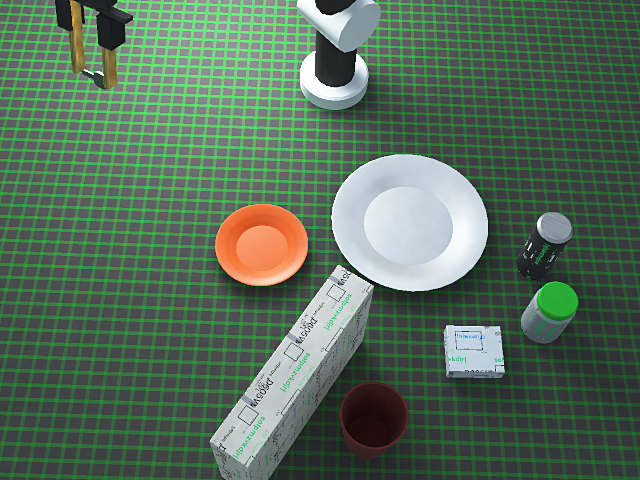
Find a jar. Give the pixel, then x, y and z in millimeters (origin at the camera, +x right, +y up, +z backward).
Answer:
(549, 312), at (327, -103, -1174)

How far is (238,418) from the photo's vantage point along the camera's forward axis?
39.05 inches

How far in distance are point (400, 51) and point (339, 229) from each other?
0.405m

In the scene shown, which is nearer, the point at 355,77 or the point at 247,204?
the point at 247,204

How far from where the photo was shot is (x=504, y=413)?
1.208m

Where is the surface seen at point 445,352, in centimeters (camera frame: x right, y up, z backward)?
(19.0, -17.0, -124.5)

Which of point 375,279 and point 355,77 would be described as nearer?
point 375,279

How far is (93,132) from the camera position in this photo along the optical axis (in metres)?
1.419

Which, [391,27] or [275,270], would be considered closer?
[275,270]

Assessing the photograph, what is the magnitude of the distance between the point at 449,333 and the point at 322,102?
0.472 metres

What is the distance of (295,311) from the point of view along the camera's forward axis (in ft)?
4.179

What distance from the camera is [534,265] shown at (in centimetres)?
126.7

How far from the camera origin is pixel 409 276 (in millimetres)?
1295

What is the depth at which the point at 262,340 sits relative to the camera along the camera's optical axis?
1.250 metres

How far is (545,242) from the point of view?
120.3 cm

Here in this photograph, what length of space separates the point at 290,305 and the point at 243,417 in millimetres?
310

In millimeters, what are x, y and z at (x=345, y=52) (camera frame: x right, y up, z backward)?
(42, 310, -1360)

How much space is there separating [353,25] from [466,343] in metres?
0.519

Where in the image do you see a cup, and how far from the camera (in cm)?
(373, 419), 119.4 cm
